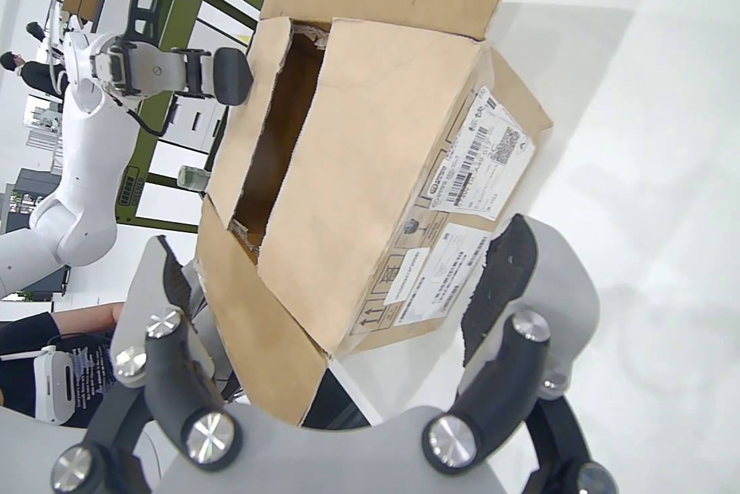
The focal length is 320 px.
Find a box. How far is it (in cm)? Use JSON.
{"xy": [380, 143], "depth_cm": 21.9}
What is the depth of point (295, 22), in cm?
31.9
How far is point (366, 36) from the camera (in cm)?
23.6
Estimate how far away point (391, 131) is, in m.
0.212
